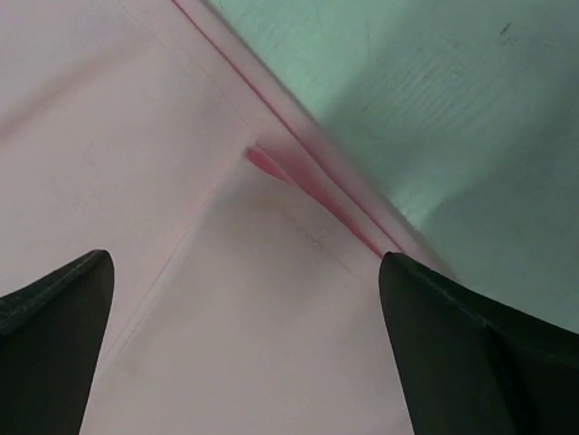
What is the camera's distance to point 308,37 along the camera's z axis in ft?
0.557

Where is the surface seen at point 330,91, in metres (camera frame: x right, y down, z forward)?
(0.014, -0.044, 0.171)

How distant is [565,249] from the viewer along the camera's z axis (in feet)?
0.510

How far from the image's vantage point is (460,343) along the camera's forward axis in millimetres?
95

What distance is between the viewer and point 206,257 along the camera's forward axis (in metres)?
0.205

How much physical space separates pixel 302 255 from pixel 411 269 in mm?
68

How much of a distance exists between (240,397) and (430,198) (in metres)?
0.117

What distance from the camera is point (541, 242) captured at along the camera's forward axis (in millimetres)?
158

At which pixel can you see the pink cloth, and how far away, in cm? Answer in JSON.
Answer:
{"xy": [99, 171], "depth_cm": 21.8}

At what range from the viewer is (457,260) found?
168 millimetres

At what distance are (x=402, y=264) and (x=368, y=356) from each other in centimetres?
6.8

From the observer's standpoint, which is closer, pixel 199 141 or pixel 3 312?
pixel 3 312

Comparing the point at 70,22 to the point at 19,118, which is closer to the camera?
the point at 70,22

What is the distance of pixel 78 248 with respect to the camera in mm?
233

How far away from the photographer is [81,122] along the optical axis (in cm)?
21.6

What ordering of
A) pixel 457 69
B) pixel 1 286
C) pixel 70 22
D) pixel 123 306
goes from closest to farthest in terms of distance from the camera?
pixel 457 69, pixel 70 22, pixel 123 306, pixel 1 286

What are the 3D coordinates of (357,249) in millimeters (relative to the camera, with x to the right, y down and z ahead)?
(24, 11, 180)
